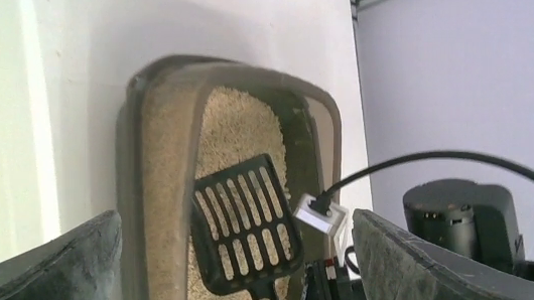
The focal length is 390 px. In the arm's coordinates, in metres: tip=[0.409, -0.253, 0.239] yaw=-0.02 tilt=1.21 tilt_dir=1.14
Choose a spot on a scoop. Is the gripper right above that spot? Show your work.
Scoop: pixel (244, 226)
Spot straight below the gripper: (33, 229)
Gap right in the picture ≈ 0.166 m
Gap up in the picture ≈ 0.002 m
Picture right, in the arm's axes = (cos(yaw), sin(yaw)) = (cos(-0.02), sin(-0.02)) = (1.000, -0.020)
Picture up, in the arm's axes = (-sin(yaw), cos(yaw)) = (0.020, 1.000)
Move = gap right × picture right + gap up × picture up = 0.166 × (1.000, -0.020) + 0.002 × (0.020, 1.000) = (0.166, -0.001) m
New position = tip + move = (0.409, -0.253) + (0.166, -0.001) = (0.575, -0.254) m
Distance to move = √(0.166² + (-0.001)²) = 0.166 m
Lined up (within 0.02 m)? 0.166 ≥ 0.02, so no
